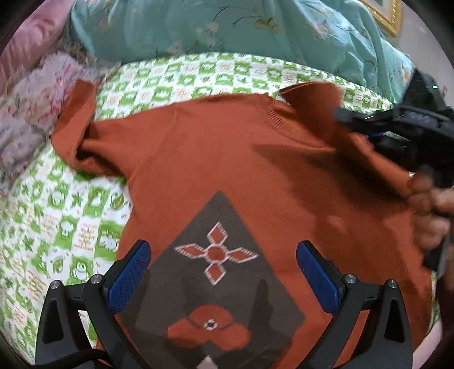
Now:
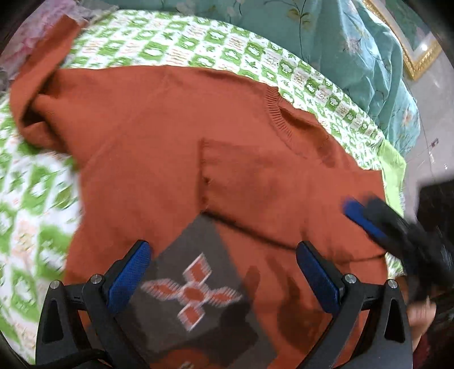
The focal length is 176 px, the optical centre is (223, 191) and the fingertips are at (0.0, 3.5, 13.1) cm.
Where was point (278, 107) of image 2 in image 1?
[273, 109]
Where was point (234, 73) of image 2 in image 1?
[228, 93]
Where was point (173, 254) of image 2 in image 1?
[197, 225]
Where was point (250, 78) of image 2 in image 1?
[243, 93]
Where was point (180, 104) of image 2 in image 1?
[191, 129]
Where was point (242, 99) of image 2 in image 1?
[239, 112]
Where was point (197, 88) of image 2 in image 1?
[201, 114]
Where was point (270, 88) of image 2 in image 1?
[260, 95]
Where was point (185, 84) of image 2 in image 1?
[191, 113]
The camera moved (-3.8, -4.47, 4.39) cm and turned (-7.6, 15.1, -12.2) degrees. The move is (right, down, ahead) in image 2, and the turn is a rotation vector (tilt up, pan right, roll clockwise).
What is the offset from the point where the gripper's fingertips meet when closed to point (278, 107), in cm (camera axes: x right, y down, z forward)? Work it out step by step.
Match in image 1: (273, 109)
Lens distortion: large, but it mostly cancels out here
Without the rotation = (273, 109) rotated by (7.6, -15.1, 12.2) degrees = (246, 92)
Disparity in x = 246 - 278 = -32 px
Pixels from centre = 246 - 223 = 23 px
Depth = (focal length * move right - pixels from centre * move ahead) / disparity = (176 * (-3.8) - 23 * 4.39) / (-32) = (-668.8 - 100.97) / (-32) = -769.77 / (-32) = 24.1 cm
Right of the camera: about 8.6 cm
Down from the camera: about -13.0 cm
From the fingertips = (right, down, depth) - fingertips = (8.6, -13.0, 24.1) - (0.0, 3.5, 13.1) = (8.6, -16.5, 11.0) cm
If I closed now, would that point be between the fingertips? no
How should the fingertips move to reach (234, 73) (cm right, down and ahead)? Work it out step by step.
Match in image 1: (228, 93)
Lens distortion: too large to triangulate
Depth: about 22.2 cm
Right of the camera: about 1.6 cm
Down from the camera: about -17.8 cm
From the fingertips = (right, down, depth) - fingertips = (1.6, -17.8, 22.2) - (0.0, 3.5, 13.1) = (1.6, -21.3, 9.1) cm
If I closed now, would that point be between the fingertips? no
